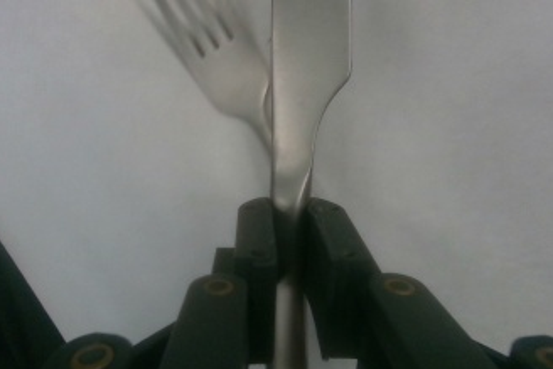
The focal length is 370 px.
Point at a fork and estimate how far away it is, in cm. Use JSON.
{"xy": [208, 36], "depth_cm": 13.5}
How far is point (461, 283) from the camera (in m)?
0.12
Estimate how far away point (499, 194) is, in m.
0.12
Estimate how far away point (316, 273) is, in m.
0.08
